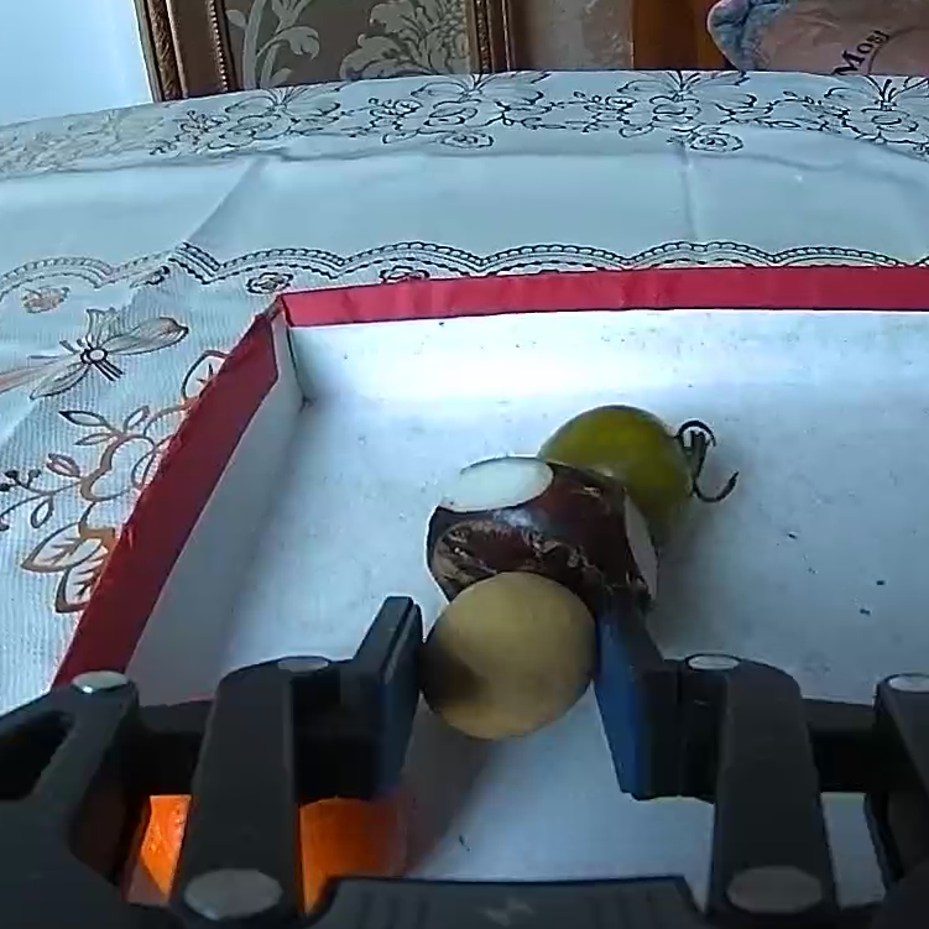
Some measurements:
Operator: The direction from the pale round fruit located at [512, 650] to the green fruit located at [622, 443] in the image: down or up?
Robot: up
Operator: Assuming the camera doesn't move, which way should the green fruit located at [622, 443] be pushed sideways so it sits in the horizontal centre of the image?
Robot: left
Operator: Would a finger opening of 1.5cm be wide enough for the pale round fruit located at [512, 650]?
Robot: no
